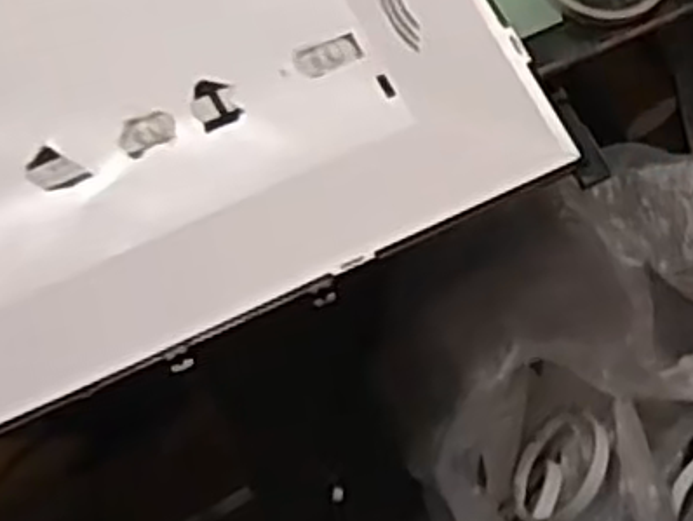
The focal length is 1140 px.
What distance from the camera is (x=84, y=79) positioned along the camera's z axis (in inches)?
24.16

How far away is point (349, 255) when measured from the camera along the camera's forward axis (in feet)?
1.787

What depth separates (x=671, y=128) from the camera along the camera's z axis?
34.21 inches

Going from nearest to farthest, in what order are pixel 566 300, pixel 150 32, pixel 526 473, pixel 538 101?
pixel 538 101 < pixel 150 32 < pixel 566 300 < pixel 526 473

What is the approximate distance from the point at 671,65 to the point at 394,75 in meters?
0.344

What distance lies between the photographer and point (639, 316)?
0.692m

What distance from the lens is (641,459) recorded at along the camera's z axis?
27.16 inches

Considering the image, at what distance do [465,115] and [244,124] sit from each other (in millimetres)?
119

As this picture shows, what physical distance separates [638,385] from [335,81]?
275mm

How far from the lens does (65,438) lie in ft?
2.432

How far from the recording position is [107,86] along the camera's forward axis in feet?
2.013

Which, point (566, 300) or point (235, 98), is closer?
point (235, 98)

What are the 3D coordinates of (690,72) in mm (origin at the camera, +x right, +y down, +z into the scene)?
(264, -144, 863)

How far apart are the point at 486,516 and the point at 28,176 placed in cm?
33.8

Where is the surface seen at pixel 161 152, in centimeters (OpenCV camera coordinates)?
(-9.8, -5.7, 60.3)

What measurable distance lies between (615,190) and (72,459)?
1.285 ft

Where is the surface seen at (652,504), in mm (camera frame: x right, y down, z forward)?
(182, 145, 678)

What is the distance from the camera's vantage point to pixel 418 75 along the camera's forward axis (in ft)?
1.985

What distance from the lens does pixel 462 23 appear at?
0.595 meters

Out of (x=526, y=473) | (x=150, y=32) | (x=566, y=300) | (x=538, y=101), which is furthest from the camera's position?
(x=526, y=473)

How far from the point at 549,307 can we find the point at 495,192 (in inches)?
6.68

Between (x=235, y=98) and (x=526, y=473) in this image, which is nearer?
(x=235, y=98)

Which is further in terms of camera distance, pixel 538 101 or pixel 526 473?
pixel 526 473
